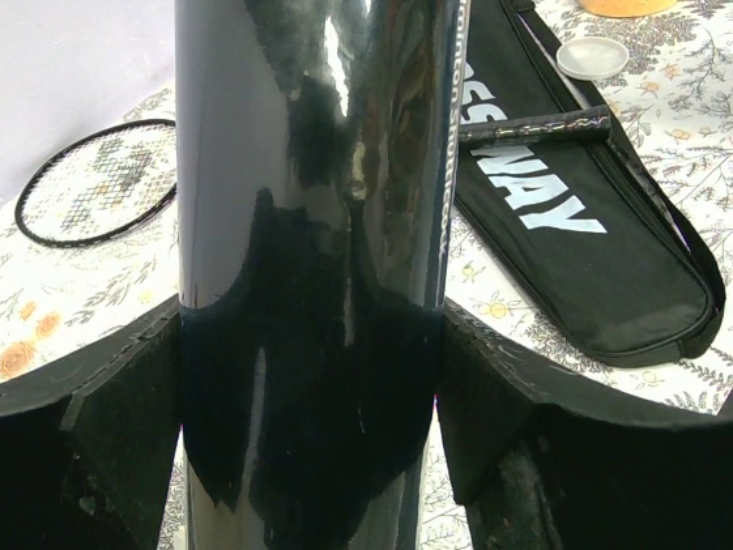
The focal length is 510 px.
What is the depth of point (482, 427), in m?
0.102
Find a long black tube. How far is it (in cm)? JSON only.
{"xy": [322, 41], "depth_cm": 8.7}
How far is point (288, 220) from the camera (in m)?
0.094
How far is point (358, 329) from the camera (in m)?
0.099
